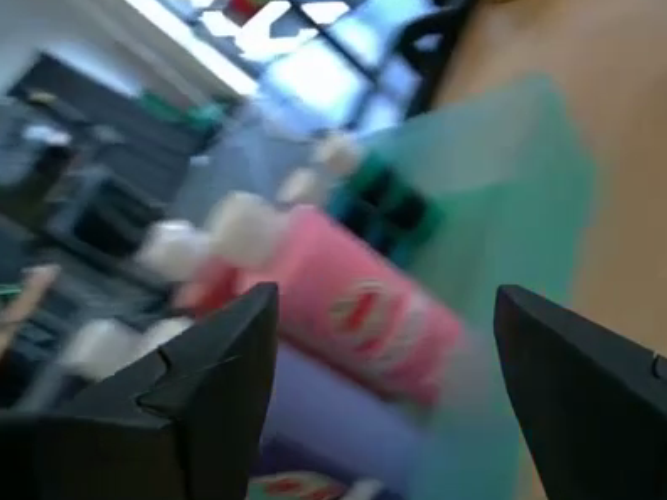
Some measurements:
Distance from the jaw tips to the cap at pixel <174, 251> along the approach axis (inches)? Reply in plain English.
Answer: Along where the gripper points, the separation between its tips and the cap at pixel <174, 251> is 6.1 inches.
What's the distance from the claw tips to the bottle at pixel <361, 317> (inches)? Reply in plain English.
Answer: The distance from the fingertips to the bottle at pixel <361, 317> is 4.8 inches.
gripper to the cap at pixel <174, 251>: go left or go right? Reply in plain English.
Answer: With the gripper as reference, the cap at pixel <174, 251> sits to the left.
